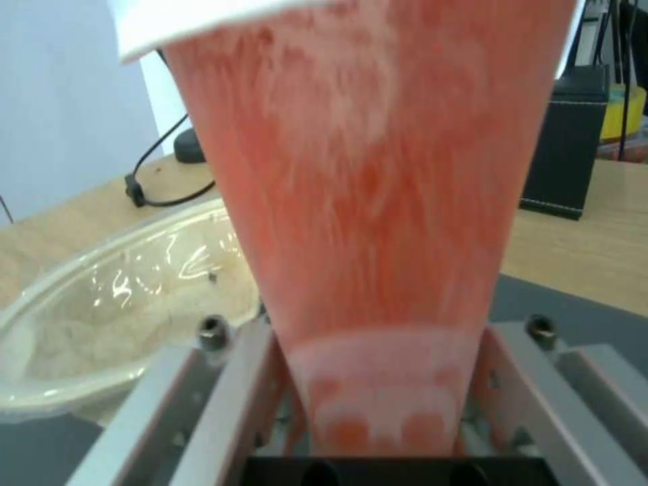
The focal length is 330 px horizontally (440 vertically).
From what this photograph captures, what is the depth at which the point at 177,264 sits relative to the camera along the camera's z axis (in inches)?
9.56

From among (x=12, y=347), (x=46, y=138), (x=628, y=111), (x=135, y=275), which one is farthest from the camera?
(x=46, y=138)

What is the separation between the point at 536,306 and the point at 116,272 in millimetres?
301

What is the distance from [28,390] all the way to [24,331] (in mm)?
50

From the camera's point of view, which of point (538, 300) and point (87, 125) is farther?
point (87, 125)

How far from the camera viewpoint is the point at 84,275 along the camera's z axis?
21.0cm

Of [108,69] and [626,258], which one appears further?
[108,69]

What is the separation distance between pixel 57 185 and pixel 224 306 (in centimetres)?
85.0

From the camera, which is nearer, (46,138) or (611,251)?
(611,251)

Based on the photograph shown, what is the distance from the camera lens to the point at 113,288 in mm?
218

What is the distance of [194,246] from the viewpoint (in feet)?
0.825

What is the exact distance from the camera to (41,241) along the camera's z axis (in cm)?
38.3

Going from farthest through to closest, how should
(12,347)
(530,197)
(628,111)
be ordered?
(628,111) → (530,197) → (12,347)

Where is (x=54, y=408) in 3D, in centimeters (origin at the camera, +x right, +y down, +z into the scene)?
(-11.4, 5.4, 13.6)

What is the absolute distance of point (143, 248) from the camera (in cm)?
23.5

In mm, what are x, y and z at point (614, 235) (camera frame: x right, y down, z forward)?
(261, -3, 291)

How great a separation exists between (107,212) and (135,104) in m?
0.626

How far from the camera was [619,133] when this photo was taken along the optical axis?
23.22 inches

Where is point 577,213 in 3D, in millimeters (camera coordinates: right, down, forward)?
(245, -19, 314)

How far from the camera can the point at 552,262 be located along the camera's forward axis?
0.276 m

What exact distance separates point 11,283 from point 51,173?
619 mm

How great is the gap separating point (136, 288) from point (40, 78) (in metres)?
0.806

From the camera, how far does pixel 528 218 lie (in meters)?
0.329
